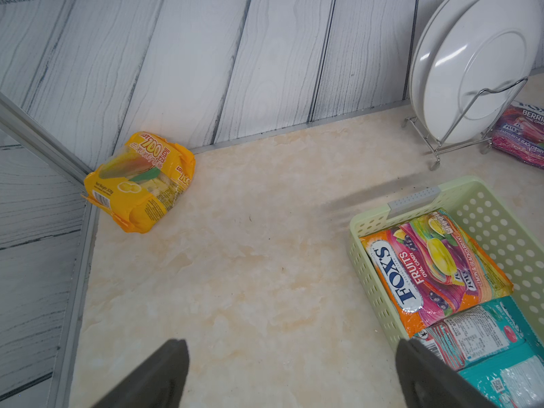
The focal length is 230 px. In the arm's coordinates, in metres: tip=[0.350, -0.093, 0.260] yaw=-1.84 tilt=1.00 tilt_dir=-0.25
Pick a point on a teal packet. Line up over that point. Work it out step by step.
Teal packet: at (479, 332)
Going straight down, the gripper lands at: (293, 355)
Gap right in the picture ≈ 0.234 m
Gap up in the picture ≈ 0.022 m
Picture right, in the arm's axes = (cos(yaw), sin(yaw)) = (cos(-1.84), sin(-1.84)) = (-0.266, -0.964)
Picture up, in the arm's axes = (-sin(yaw), cos(yaw)) = (0.964, -0.266)
Move = gap right × picture right + gap up × picture up = 0.234 × (-0.266, -0.964) + 0.022 × (0.964, -0.266) = (-0.041, -0.231) m
Target = tip + move = (0.350, -0.093) + (-0.041, -0.231) = (0.309, -0.324) m
Length of the move = √((-0.041)² + (-0.231)²) = 0.235 m
Lined up to begin with (within 0.02 m)? 0.235 ≥ 0.02, so no
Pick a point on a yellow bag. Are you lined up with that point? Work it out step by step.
Yellow bag: at (135, 186)
Going straight down, the gripper lands at: (293, 355)
Gap right in the picture ≈ -0.263 m
Gap up in the picture ≈ 0.236 m
Picture right, in the arm's axes = (cos(yaw), sin(yaw)) = (cos(-1.84), sin(-1.84)) = (-0.266, -0.964)
Picture up, in the arm's axes = (-sin(yaw), cos(yaw)) = (0.964, -0.266)
Move = gap right × picture right + gap up × picture up = -0.263 × (-0.266, -0.964) + 0.236 × (0.964, -0.266) = (0.297, 0.191) m
Target = tip + move = (0.350, -0.093) + (0.297, 0.191) = (0.647, 0.098) m
Length of the move = √(0.297² + 0.191²) = 0.353 m
Lined up (within 0.02 m)? 0.353 ≥ 0.02, so no
